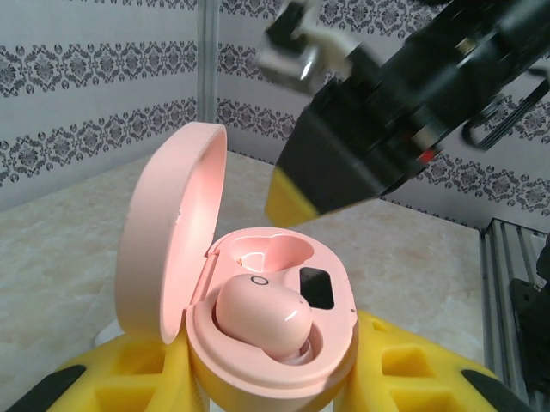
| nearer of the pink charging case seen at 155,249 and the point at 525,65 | The pink charging case seen at 155,249. |
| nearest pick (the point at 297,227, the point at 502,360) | The point at 502,360. |
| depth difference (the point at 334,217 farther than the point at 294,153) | 45.8 centimetres. |
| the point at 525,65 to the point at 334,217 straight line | 47.1 centimetres. |
